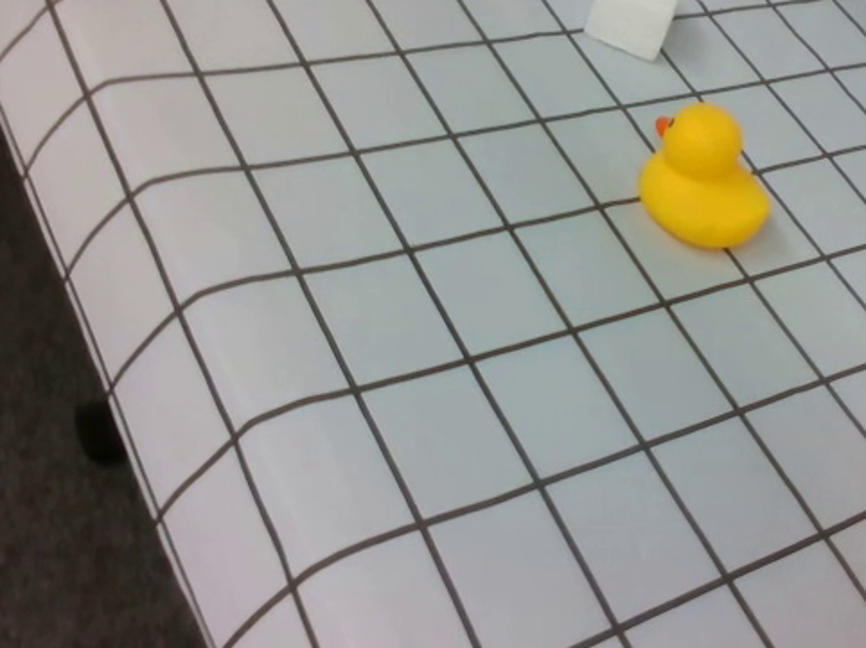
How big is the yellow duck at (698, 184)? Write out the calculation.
Actual size ≈ 5.2 cm
Edges: (671, 118), (724, 246)
Size in pixels = √((724 - 671)² + (246 - 118)²) = 139 px
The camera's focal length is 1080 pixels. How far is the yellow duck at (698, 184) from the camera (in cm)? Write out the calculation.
Depth = focal length × actual size / size in pixels = 1080 × 5.2 / 139 = 40.4 cm
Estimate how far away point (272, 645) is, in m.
0.29
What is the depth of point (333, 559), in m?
0.30
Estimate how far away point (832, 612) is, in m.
0.33
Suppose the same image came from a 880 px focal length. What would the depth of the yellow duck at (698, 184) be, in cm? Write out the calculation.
Depth = focal length × actual size / size in pixels = 880 × 5.2 / 139 = 32.9 cm
